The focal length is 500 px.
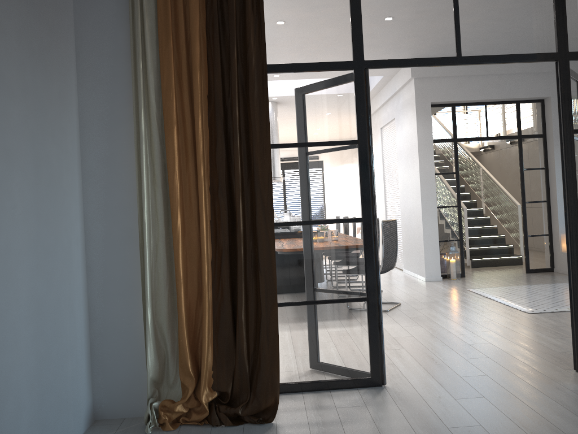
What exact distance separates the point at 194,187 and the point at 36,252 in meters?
0.92

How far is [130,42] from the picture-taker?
303 centimetres

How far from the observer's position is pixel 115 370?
300 cm

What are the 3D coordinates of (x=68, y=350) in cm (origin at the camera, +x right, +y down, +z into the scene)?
(-118, 79, 268)

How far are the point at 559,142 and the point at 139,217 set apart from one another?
22.8 feet

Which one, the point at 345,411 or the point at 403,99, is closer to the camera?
the point at 345,411

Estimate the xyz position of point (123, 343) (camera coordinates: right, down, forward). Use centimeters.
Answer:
(-99, 84, 301)

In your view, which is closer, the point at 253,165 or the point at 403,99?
the point at 253,165

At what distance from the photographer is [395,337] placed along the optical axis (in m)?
4.49

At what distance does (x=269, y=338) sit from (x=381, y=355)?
88 centimetres

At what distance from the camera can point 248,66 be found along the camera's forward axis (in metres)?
2.93

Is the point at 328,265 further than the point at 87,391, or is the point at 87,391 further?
the point at 328,265

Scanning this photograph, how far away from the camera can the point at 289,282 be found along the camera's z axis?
328 cm

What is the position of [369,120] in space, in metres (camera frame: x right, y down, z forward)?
(0.53, -0.55, 3.29)

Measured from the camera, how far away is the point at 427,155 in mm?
7568

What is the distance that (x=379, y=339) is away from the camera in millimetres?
3286

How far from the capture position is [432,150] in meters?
7.57

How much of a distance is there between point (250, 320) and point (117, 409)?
38.6 inches

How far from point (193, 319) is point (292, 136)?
4.29 feet

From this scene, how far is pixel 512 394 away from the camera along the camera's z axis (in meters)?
3.03

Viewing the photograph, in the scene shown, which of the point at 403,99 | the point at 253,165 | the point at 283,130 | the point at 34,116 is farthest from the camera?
the point at 403,99

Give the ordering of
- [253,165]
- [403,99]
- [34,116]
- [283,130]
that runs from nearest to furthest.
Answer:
[34,116]
[253,165]
[283,130]
[403,99]

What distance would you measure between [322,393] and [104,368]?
136 centimetres
